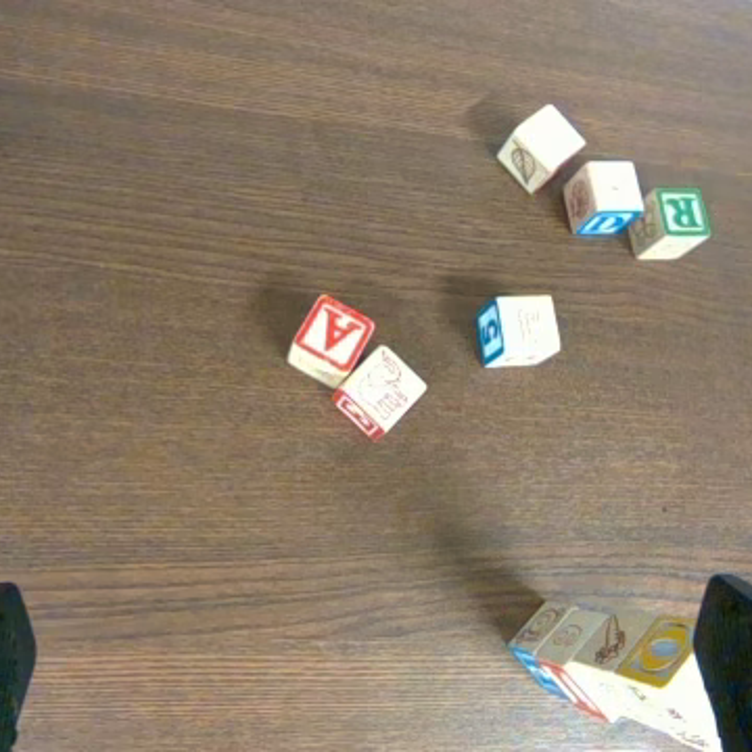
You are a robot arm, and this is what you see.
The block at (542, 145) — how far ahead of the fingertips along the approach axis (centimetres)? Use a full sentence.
The approach-axis offset between the TCP and the block at (542, 145) is 32.4 cm.

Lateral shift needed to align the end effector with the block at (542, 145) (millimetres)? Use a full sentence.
Compared with the fingertips, the block at (542, 145) sits off to the side by 96 mm right.

